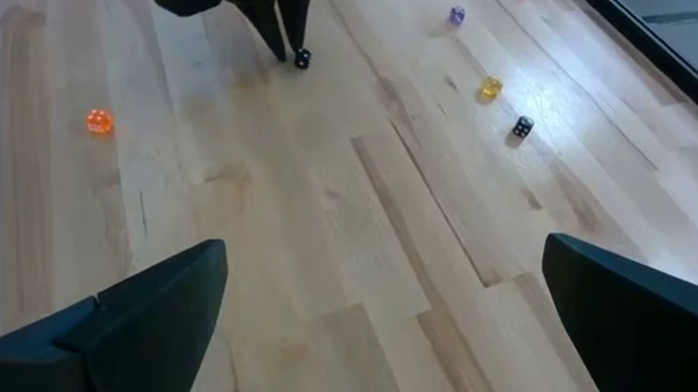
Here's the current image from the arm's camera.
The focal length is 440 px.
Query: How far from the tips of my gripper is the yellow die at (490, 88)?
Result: 36.8 cm from the fingertips.
